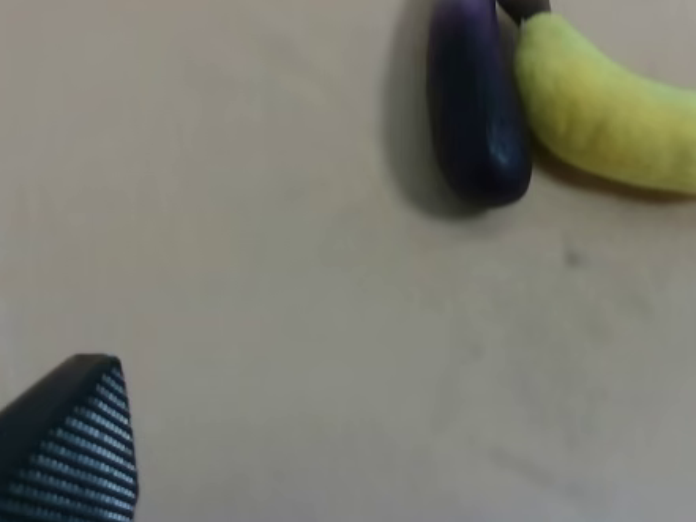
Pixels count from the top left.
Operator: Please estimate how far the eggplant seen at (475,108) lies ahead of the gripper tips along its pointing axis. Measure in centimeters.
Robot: 30.3
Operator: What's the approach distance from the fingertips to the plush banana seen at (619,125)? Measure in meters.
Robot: 0.299
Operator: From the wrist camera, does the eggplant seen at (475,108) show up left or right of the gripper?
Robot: right
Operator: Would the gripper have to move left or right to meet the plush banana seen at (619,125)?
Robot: right
